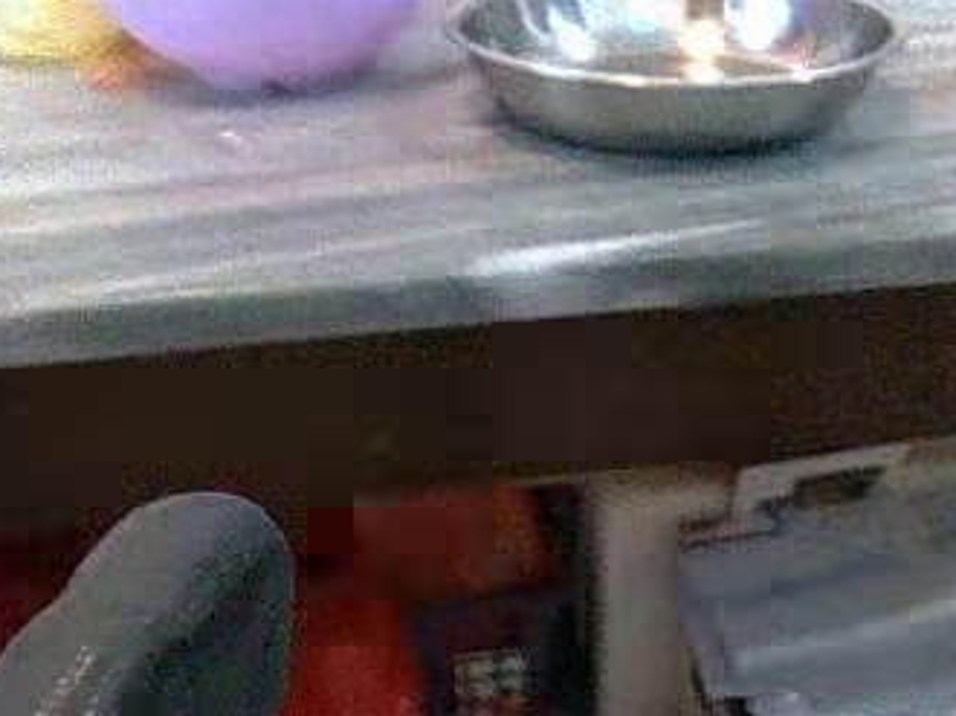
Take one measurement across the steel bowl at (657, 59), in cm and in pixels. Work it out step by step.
Real span: about 12.5 cm
Edge pixels: (469, 53), (874, 67)
Span in pixels = sqrt((874 - 469)^2 + (67 - 53)^2) = 405 px
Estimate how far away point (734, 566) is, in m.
0.941
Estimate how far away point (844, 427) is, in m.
0.335
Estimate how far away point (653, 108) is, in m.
0.350
